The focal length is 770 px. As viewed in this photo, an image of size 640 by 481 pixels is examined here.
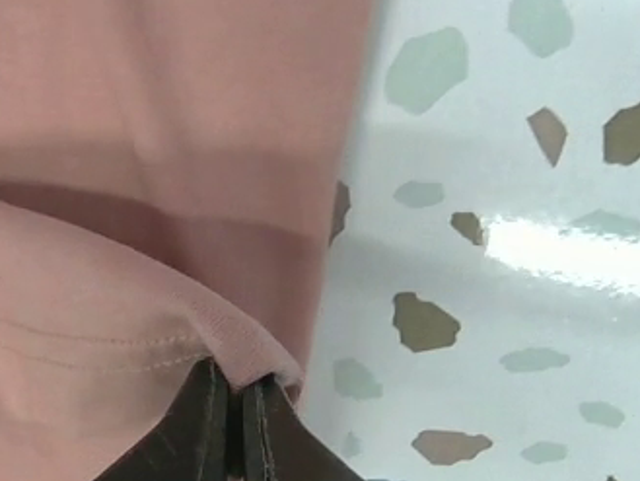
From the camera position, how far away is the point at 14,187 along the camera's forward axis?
187 millimetres

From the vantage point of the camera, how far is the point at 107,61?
0.17 metres

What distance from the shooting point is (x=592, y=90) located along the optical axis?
18.0 cm

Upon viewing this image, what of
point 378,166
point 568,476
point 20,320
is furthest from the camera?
point 568,476

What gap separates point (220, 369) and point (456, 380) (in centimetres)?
9.1

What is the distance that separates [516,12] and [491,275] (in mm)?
62

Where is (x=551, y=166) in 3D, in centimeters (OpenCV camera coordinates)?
(5.4, -1.7, 18.7)

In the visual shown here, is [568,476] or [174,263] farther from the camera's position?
[568,476]

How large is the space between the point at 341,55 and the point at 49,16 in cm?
6.8

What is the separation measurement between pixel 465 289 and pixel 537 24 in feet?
0.21

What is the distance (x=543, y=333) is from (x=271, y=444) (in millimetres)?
121

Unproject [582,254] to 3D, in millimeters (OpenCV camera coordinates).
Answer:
(63, 4, 193)

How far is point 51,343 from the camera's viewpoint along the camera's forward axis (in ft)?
0.54

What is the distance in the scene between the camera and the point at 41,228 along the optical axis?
0.550 feet

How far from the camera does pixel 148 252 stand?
7.30 inches

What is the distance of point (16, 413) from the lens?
0.580 feet

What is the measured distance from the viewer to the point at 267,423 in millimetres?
106

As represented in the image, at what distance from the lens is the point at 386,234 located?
19.6 cm

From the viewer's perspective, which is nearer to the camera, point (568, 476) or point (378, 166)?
point (378, 166)

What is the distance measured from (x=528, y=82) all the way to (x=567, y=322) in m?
0.06

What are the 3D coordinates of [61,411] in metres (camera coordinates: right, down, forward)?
(-0.060, 0.039, 0.170)

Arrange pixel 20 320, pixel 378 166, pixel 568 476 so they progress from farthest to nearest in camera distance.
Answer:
pixel 568 476 → pixel 378 166 → pixel 20 320

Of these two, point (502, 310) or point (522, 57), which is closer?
point (522, 57)
